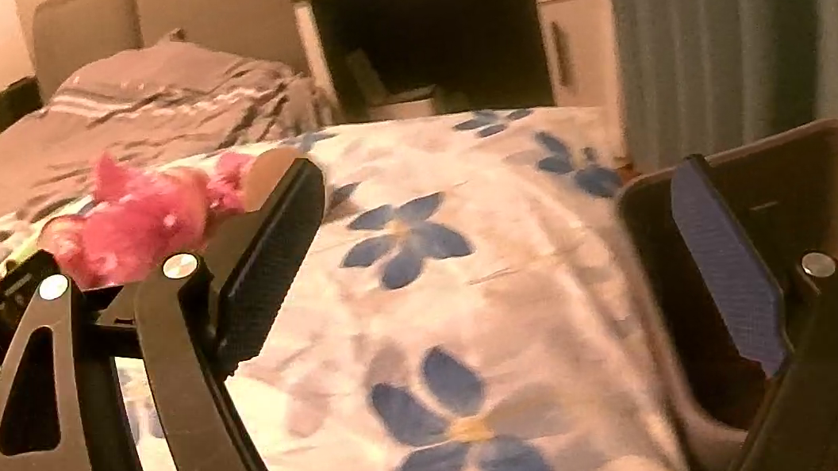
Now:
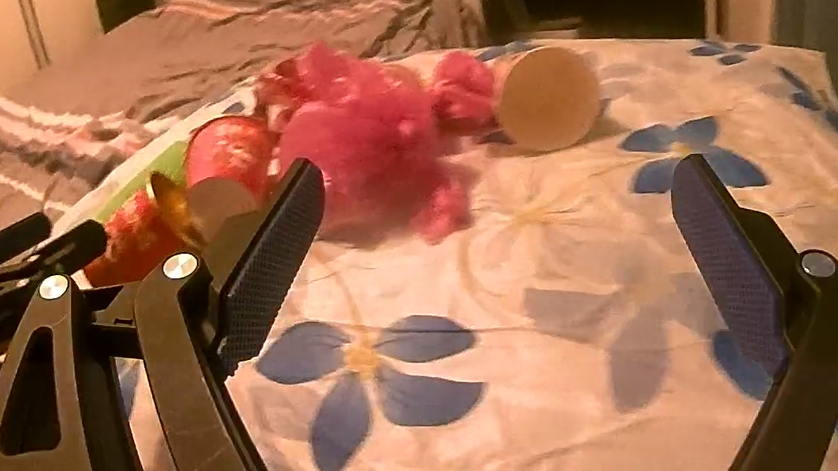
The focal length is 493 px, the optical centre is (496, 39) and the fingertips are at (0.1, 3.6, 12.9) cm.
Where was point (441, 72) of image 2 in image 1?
[217, 170]
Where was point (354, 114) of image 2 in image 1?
[128, 211]
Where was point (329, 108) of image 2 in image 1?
[111, 207]
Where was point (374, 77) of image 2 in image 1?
[147, 179]
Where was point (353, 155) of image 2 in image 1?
[130, 243]
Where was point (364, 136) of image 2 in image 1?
[137, 228]
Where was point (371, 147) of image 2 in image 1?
[144, 236]
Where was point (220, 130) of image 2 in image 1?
[56, 226]
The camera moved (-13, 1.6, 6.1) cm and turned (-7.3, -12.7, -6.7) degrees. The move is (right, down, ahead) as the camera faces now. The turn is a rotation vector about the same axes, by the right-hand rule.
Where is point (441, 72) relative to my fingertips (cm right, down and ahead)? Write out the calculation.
Same point in image 1: (217, 170)
Lens distortion: too large to triangulate
Depth by eye ≈ 39.4 cm
Right of the camera = (x − centre x) × depth ÷ focal length = (441 − 496) × 39.4 ÷ 493 = -4.4 cm
Down from the camera = (y − centre y) × depth ÷ focal length = (72 − 39) × 39.4 ÷ 493 = 2.6 cm
From the fingertips = (right, down, depth) − fingertips = (-4.4, 2.6, 39.4) − (0.1, 3.6, 12.9) = (-4.5, -1.0, 26.5) cm
Between the fingers? no
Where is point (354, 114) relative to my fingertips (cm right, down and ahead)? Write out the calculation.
Same point in image 1: (128, 211)
Lens distortion: too large to triangulate
Depth by eye ≈ 26.9 cm
Right of the camera ≈ -8.0 cm
Down from the camera ≈ 4.3 cm
From the fingertips = (right, down, depth) − fingertips = (-8.0, 4.3, 26.9) − (0.1, 3.6, 12.9) = (-8.1, 0.7, 14.0) cm
Between the fingers? no
